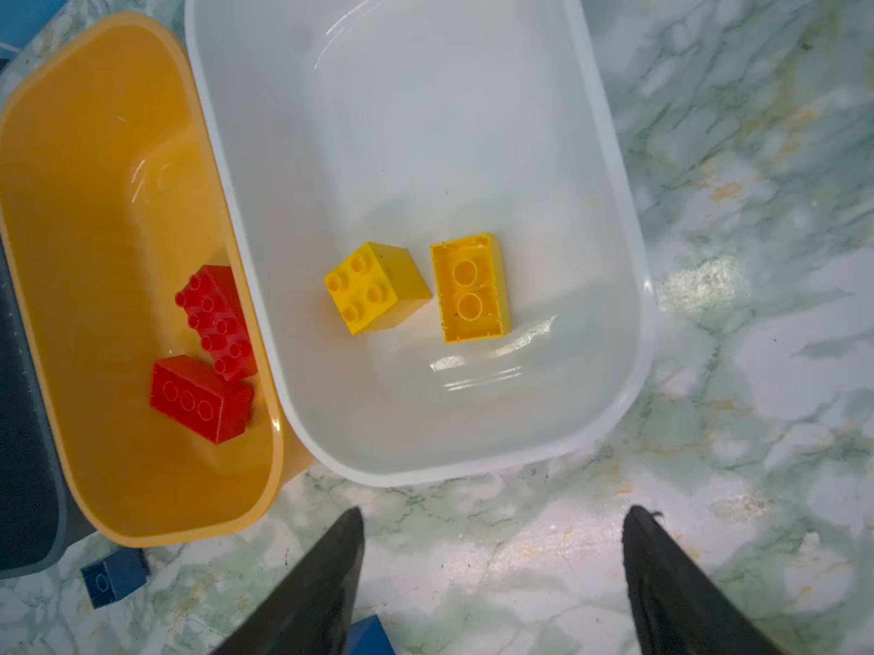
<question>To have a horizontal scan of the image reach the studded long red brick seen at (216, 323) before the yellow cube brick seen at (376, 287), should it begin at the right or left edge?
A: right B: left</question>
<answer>B</answer>
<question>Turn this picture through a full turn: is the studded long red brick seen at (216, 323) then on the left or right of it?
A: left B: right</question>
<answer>A</answer>
